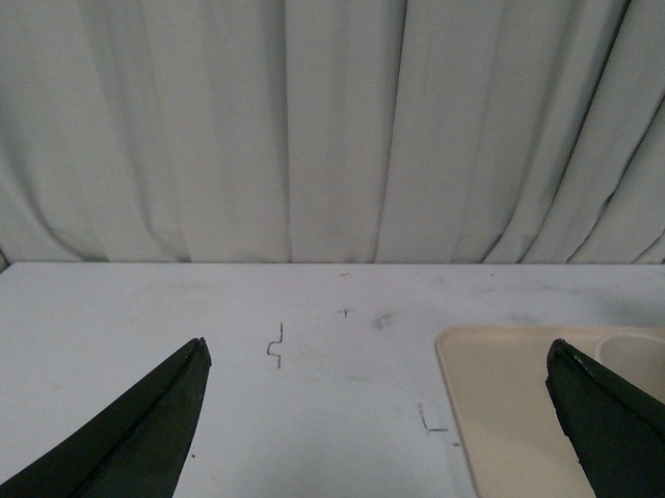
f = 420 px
The estimated depth of the table at 126,312 from the camera is 49.6 centimetres.
The range from the camera to the spot at pixel 184,18 is 38.8 centimetres.
In the real scene, the table at 126,312 and the spot at pixel 333,336 are separated by 25.1 centimetres, point to point.
